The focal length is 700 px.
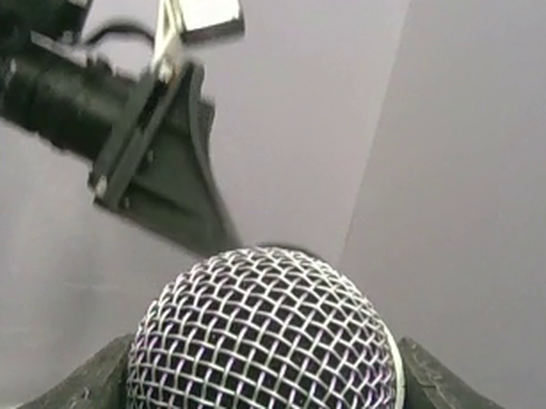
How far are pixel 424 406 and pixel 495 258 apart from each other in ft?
2.085

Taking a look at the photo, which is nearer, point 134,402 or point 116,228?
point 134,402

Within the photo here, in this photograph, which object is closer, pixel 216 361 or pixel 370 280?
pixel 216 361

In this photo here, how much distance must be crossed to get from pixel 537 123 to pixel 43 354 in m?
0.613

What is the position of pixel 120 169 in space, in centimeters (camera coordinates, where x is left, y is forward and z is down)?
(8.5, 39.2, -1.9)

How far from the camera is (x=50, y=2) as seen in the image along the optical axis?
0.410 meters

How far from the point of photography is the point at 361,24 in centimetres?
79.3

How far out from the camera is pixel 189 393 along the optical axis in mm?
108

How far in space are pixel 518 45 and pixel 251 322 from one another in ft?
2.084

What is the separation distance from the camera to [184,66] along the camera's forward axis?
40.1 centimetres

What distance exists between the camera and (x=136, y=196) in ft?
1.335

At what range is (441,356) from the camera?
790 mm

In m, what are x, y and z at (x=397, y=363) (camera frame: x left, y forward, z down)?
(-0.022, 0.122, 0.028)

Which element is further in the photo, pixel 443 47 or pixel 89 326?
pixel 89 326

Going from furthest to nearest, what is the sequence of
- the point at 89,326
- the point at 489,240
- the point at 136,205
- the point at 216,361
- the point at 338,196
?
the point at 338,196 > the point at 89,326 > the point at 489,240 > the point at 136,205 > the point at 216,361

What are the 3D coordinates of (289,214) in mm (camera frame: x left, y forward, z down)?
(-20, 887, 14)

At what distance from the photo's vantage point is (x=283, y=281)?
0.117 metres

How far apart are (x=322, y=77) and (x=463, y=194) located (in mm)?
206

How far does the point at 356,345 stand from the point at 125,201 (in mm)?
305

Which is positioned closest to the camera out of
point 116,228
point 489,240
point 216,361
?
point 216,361

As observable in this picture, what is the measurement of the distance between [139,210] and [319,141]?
0.468 meters

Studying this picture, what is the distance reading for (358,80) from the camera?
82.9 centimetres

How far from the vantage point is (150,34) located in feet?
2.172
